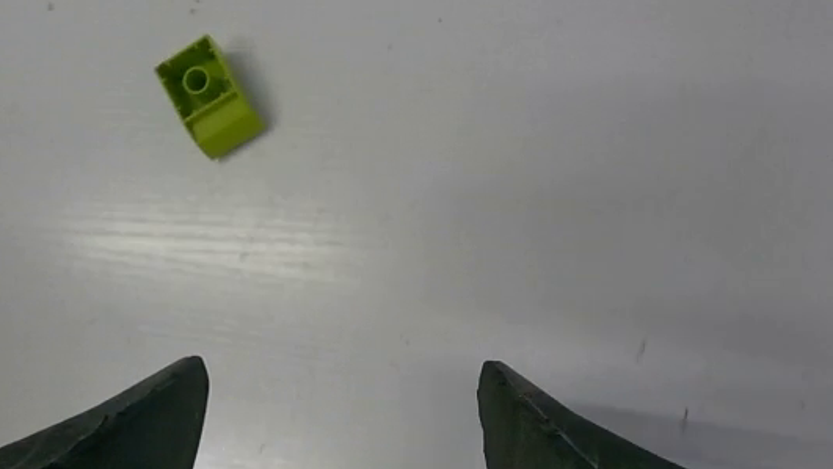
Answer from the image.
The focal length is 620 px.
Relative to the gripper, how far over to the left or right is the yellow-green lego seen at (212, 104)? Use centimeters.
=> left by 6.6 cm
